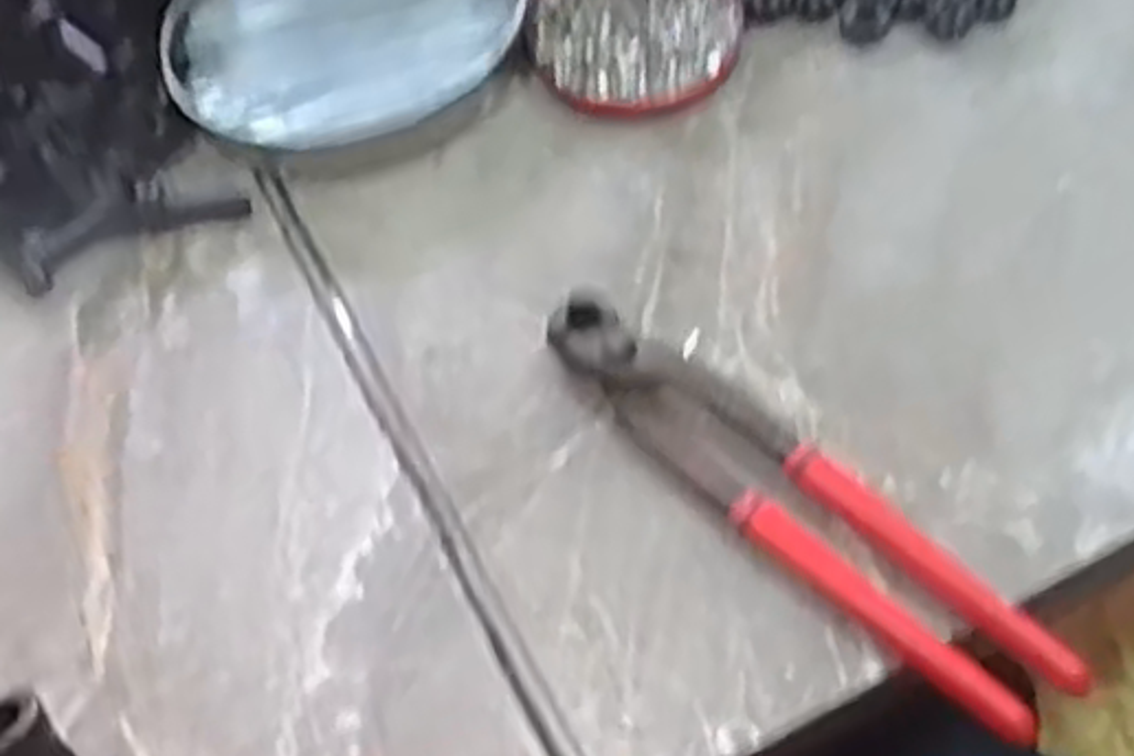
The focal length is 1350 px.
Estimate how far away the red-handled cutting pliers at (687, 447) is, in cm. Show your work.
Opposite edges: (563, 300), (1070, 694)
Actual size across the view ≈ 20.4 cm
Apparent size = √((1070 − 563)² + (694 − 300)²) = 642 px
Depth = focal length × actual size ÷ apparent size = 1350 × 20.4 ÷ 642 = 42.9 cm
